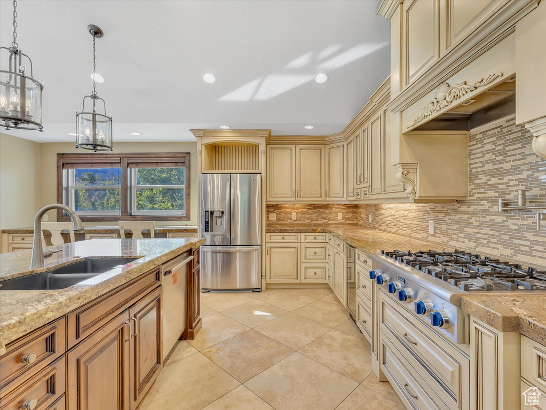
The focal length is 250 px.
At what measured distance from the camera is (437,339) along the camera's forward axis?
109 cm

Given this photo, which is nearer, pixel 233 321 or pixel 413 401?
pixel 413 401

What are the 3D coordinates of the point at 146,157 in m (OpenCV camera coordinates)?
(-2.25, -0.84, 4.39)

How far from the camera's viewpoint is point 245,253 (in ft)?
11.8

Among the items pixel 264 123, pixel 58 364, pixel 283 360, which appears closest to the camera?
pixel 58 364

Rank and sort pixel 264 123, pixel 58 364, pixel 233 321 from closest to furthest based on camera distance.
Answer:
1. pixel 58 364
2. pixel 233 321
3. pixel 264 123

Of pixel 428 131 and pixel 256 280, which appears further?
pixel 256 280

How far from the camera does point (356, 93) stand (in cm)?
294

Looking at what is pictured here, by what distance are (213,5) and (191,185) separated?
2.83m

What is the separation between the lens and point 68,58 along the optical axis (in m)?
2.57

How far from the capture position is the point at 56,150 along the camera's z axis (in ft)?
14.4

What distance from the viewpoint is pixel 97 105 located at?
10.3 feet

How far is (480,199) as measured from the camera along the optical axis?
1705mm

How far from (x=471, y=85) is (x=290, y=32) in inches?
69.5

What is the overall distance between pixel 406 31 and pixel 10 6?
10.5 ft

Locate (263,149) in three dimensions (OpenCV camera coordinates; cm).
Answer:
(-15, -85, 376)

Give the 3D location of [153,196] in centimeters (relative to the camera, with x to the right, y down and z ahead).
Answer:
(-217, -15, 448)

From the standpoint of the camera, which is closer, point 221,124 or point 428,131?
point 428,131

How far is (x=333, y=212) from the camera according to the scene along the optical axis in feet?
14.1

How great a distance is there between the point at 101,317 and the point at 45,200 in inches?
185

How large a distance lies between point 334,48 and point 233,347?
2.97 metres

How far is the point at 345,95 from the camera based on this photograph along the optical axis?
2.97 m

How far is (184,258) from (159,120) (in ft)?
7.03
